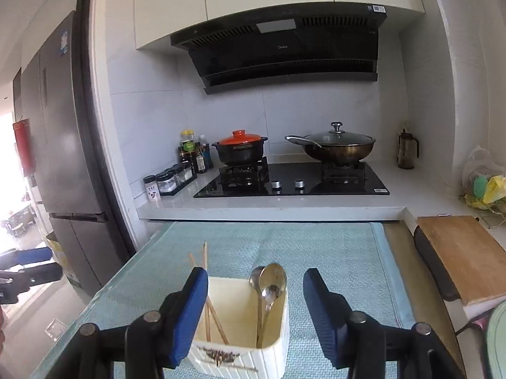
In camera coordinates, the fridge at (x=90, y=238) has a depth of 103 centimeters.
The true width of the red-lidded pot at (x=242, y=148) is 20 centimeters.
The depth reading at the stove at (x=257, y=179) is 97 centimeters.
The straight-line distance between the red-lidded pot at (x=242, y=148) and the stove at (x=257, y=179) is 14 centimeters.
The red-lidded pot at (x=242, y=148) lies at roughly 93 centimeters from the camera.
